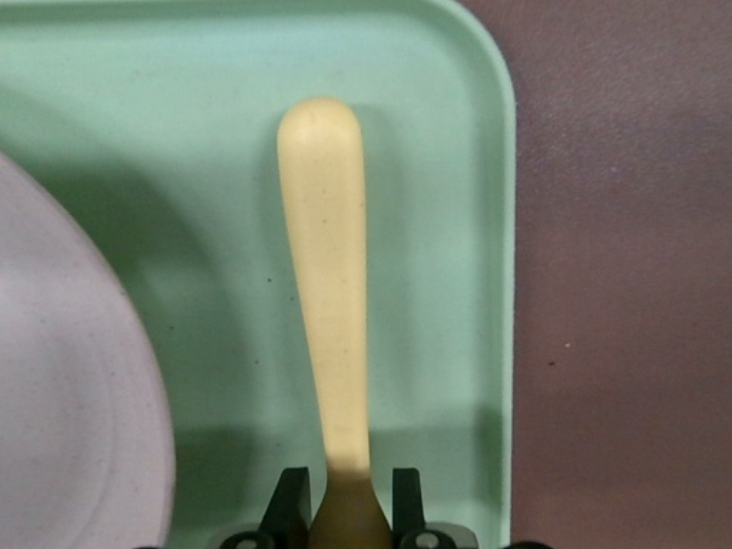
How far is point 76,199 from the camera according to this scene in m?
0.160

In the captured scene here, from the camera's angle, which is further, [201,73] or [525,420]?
[525,420]

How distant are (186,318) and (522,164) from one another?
0.356ft

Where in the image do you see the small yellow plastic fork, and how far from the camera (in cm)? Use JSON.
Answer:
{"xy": [324, 311], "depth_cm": 13.4}

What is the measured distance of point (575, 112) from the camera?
157 millimetres

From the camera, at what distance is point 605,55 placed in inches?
6.08

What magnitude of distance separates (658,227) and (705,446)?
3.05 inches

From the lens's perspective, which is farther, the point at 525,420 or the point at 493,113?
the point at 525,420

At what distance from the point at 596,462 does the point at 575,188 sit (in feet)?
0.297

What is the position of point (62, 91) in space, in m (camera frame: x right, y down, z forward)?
(-0.082, -0.050, 0.154)

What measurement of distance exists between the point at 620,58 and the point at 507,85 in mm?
37

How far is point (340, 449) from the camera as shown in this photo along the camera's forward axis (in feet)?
0.461

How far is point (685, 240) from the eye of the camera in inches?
6.47

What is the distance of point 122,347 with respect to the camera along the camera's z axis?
165 mm

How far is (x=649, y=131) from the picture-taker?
15.8cm

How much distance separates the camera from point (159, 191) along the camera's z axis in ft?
0.523

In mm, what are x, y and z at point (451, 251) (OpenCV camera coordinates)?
(25, -7, 162)
